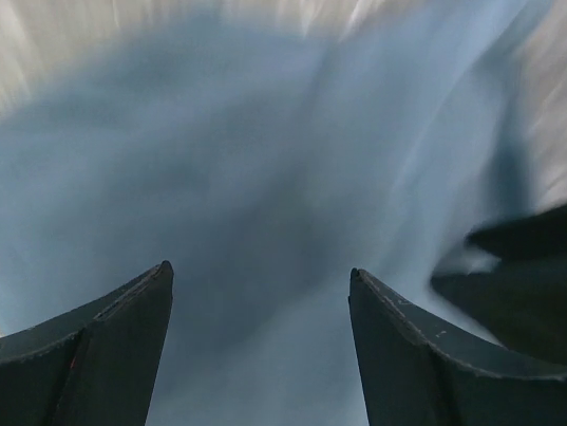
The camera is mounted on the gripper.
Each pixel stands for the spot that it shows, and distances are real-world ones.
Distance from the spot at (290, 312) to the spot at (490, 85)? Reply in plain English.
19.2cm
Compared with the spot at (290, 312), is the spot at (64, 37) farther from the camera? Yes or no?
No
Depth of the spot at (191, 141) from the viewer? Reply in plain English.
I'd estimate 19.4cm.
